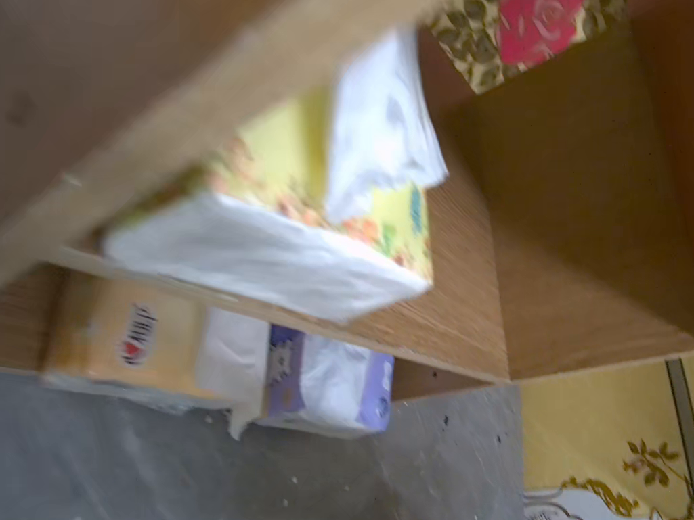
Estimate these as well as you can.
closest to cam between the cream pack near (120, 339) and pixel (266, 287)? pixel (266, 287)
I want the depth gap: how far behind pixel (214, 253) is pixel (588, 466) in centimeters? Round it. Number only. 60
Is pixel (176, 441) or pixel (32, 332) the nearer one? pixel (32, 332)
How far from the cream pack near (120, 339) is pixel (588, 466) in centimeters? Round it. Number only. 80
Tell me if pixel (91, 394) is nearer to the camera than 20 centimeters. nope
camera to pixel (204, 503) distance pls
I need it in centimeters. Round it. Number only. 31
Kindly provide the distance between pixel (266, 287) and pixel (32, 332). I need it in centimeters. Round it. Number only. 17
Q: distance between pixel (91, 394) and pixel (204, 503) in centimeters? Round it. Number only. 10
